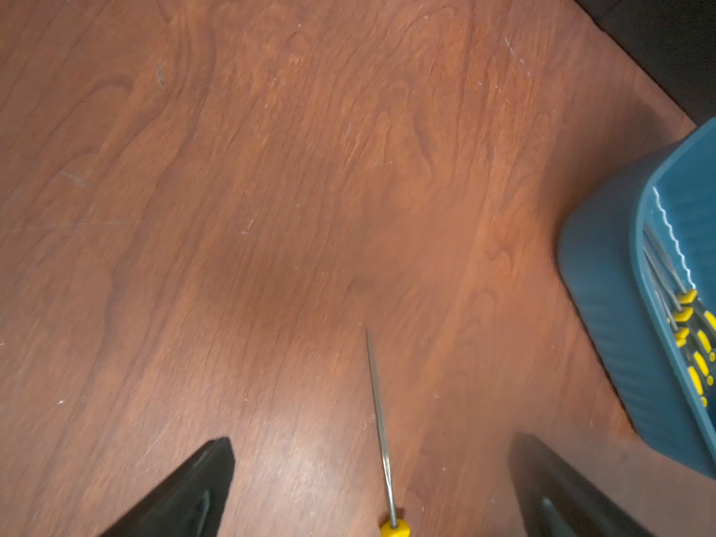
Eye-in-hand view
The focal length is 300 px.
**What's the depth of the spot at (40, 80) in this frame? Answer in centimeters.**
15.2

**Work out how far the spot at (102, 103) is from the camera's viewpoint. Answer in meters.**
0.158

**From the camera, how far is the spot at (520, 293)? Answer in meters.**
0.222

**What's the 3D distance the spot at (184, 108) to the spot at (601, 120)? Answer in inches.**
12.5

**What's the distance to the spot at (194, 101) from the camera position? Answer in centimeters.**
16.9

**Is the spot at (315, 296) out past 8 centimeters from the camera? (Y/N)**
Y

